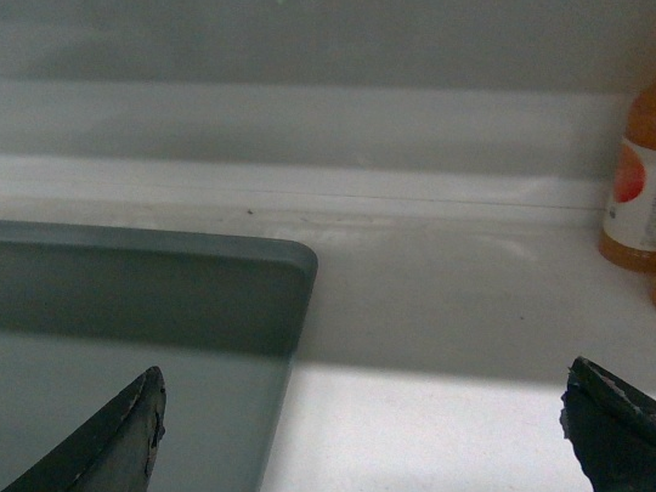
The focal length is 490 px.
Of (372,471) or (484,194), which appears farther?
(484,194)

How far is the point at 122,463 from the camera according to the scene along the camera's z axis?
7.7cm

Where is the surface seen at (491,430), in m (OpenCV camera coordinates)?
(0.094, 0.106, 0.276)

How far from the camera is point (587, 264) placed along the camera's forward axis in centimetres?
42.1

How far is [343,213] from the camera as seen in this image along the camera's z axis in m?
0.499

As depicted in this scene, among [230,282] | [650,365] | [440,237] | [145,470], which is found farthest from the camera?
[440,237]

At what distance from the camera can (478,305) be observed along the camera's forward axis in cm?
37.7

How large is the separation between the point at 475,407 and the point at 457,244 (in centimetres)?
19.1

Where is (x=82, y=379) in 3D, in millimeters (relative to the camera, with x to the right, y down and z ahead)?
(-159, 87, 306)

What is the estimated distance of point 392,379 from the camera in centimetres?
31.0

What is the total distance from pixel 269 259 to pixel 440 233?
0.167 meters

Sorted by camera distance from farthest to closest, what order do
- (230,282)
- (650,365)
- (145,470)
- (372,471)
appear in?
(230,282), (650,365), (372,471), (145,470)

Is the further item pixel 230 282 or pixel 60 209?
pixel 60 209

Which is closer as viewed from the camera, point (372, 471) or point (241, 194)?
point (372, 471)

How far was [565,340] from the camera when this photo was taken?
1.124 ft

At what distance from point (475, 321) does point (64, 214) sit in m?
0.423

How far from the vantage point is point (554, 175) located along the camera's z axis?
45.8cm

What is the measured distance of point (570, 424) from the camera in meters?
0.097

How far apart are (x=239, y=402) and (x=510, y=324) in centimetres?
20.3

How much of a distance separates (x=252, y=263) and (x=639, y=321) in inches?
11.96

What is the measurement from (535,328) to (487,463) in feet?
0.426

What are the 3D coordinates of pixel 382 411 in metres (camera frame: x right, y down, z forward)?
(0.032, 0.099, 0.288)

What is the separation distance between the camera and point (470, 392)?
30.0cm
